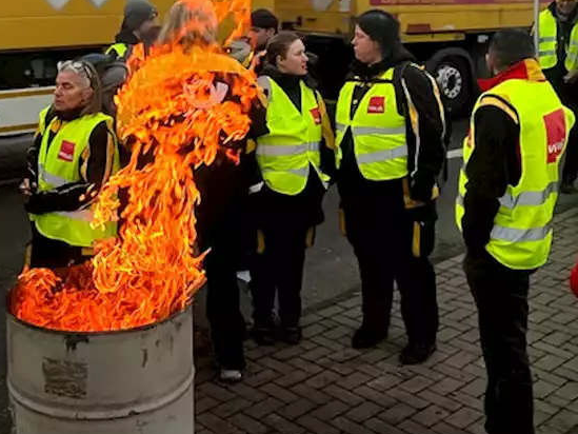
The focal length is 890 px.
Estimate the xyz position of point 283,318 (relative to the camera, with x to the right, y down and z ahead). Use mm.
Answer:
(-41, 628, 5582)

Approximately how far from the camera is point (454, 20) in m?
14.2

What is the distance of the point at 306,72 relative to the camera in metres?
5.42

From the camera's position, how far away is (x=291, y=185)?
5.17 metres

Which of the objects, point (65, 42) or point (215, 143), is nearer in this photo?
point (215, 143)

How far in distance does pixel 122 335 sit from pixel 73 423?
0.35 meters

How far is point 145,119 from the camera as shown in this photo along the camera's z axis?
3.78 m

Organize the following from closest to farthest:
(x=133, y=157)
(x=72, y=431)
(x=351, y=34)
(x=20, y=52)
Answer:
(x=72, y=431), (x=133, y=157), (x=20, y=52), (x=351, y=34)

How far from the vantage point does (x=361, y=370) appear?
5.23m

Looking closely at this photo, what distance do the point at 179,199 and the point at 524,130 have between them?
4.91 feet

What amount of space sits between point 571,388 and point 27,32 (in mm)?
6714

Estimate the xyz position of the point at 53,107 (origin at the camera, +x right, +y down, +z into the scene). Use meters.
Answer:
(-1.17, -0.54, 4.29)

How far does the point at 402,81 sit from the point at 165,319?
2516 mm

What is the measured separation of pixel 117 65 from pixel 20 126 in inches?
195

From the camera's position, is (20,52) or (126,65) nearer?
(126,65)

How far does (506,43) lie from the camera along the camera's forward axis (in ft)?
13.2

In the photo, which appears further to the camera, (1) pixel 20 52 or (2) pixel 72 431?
(1) pixel 20 52

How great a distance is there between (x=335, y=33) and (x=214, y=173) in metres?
8.69

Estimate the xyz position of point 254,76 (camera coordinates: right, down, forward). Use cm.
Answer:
(-19, -76, 477)

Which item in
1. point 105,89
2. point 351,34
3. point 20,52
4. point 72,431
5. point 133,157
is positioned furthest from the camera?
point 351,34

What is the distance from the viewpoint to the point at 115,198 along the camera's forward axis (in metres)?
3.80

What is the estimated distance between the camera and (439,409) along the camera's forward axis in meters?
4.81

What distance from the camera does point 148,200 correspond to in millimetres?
3572
